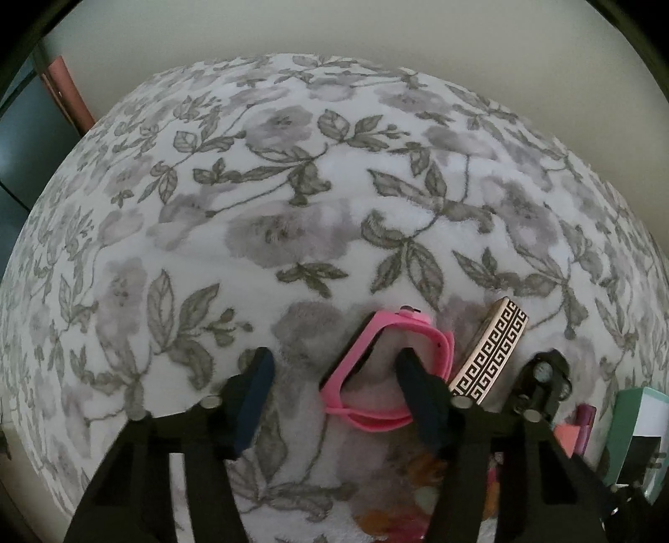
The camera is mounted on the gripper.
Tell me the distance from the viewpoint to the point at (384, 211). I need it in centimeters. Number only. 15.1
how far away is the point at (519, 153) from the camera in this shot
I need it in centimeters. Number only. 17.5
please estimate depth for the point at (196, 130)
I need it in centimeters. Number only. 19.7
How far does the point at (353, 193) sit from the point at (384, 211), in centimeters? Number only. 2.3
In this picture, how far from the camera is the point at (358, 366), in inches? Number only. 4.5
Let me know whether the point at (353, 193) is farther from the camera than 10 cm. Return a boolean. True
